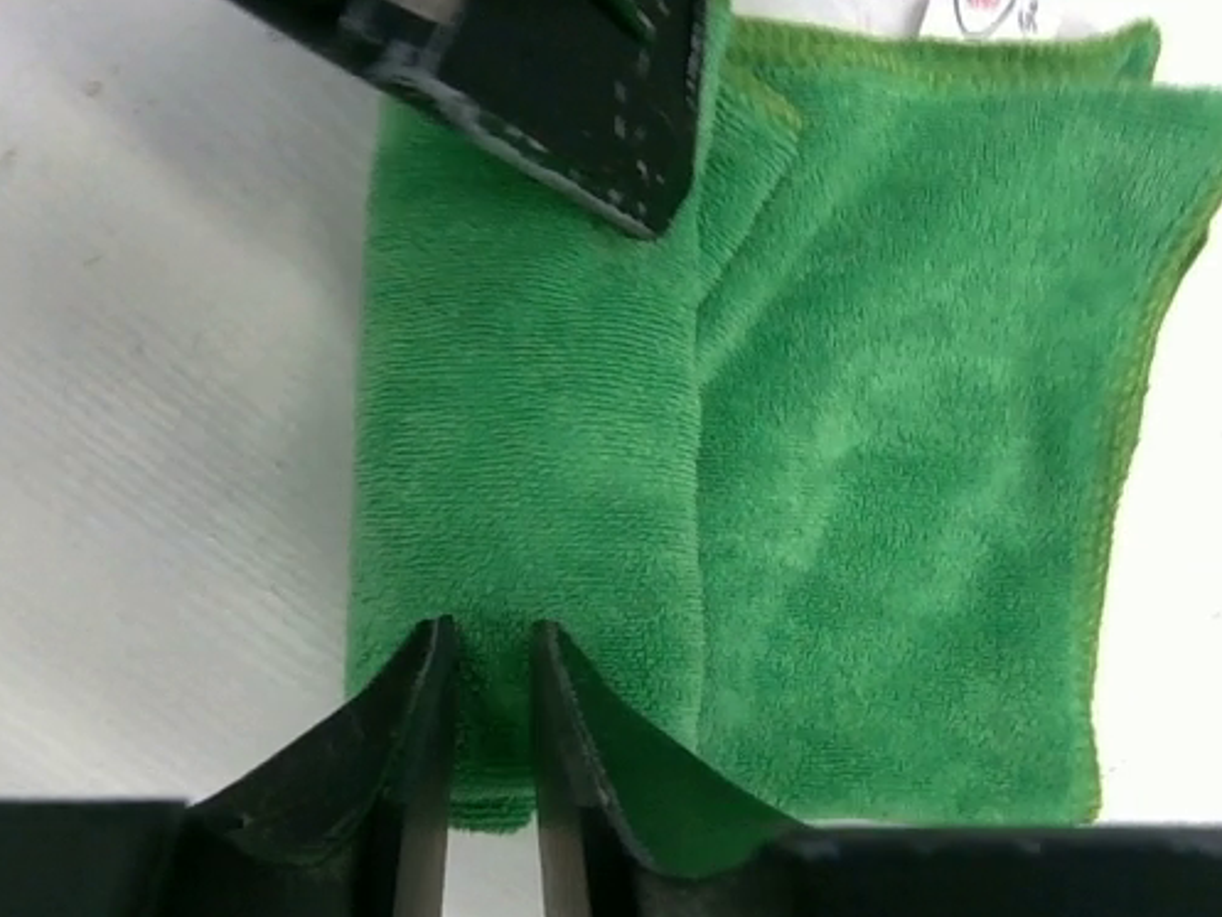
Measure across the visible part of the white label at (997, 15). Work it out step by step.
Real span: about 2.8 cm
Opposite edges: (925, 15), (1058, 15)
Apparent span = 1058 - 925 = 133 px
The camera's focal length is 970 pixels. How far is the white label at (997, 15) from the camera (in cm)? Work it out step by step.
Depth = focal length * real span / apparent span = 970 * 2.8 / 133 = 20.4 cm
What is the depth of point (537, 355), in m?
0.155
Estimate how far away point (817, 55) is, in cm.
17.7
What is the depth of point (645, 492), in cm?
15.6
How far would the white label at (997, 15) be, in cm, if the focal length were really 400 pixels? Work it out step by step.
Depth = focal length * real span / apparent span = 400 * 2.8 / 133 = 8.4 cm
